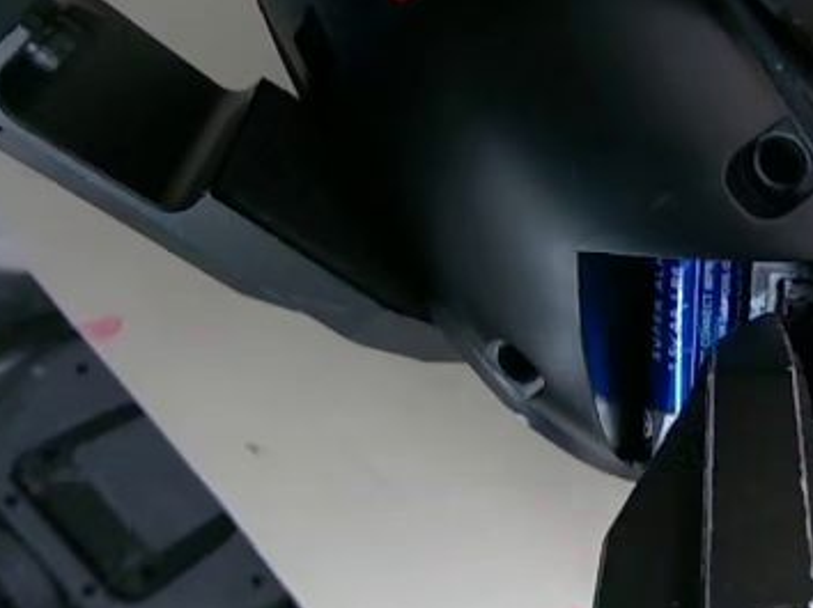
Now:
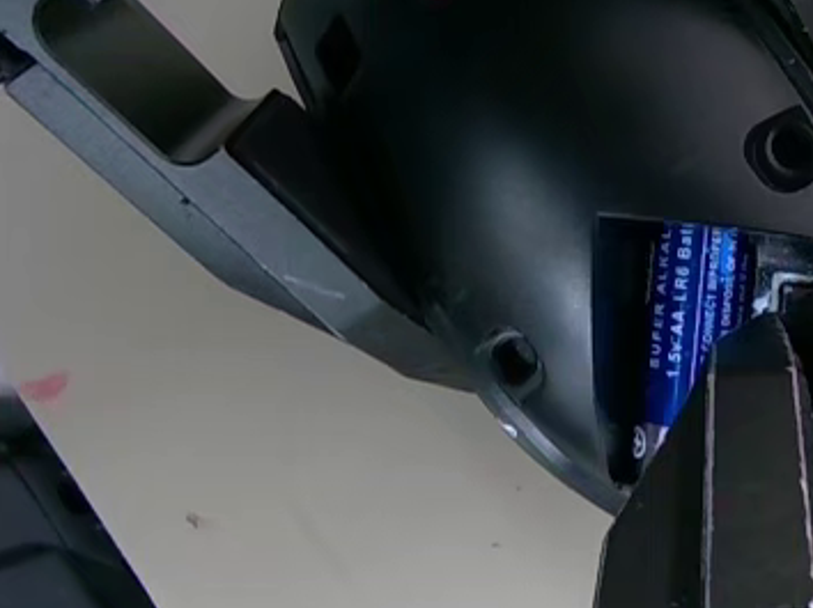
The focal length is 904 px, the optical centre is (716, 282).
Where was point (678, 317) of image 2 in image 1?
[676, 315]
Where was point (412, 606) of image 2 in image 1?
[457, 531]
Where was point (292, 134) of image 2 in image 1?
[280, 146]
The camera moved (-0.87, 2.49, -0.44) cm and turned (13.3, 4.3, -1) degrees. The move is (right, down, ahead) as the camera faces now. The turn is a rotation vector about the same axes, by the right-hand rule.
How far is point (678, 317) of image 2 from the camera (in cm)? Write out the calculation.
Match in image 1: (676, 315)
Lens distortion: small
Corrected for the turn = (676, 315) rotated by (-13.3, -4.3, 1) degrees = (602, 530)
Shift in y = 530 - 317 = 213 px
Pixels from centre = 530 - 282 = 248 px
Depth = (focal length * move down - pixels from centre * move ahead) / shift = (904 * 2.49 - 248 * (-0.44)) / 213 = (2250.96 - (-109.12)) / 213 = 2360.08 / 213 = 11.1 cm
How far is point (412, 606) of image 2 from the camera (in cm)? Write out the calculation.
Match in image 1: (457, 531)
Lens distortion: small
Corrected for the turn = (457, 531) rotated by (-13.3, -4.3, 1) degrees = (344, 782)
Shift in y = 782 - 606 = 176 px
Pixels from centre = 782 - 282 = 500 px
Depth = (focal length * move down - pixels from centre * move ahead) / shift = (904 * 2.49 - 500 * (-0.44)) / 176 = (2250.96 - (-220)) / 176 = 2470.96 / 176 = 14.0 cm
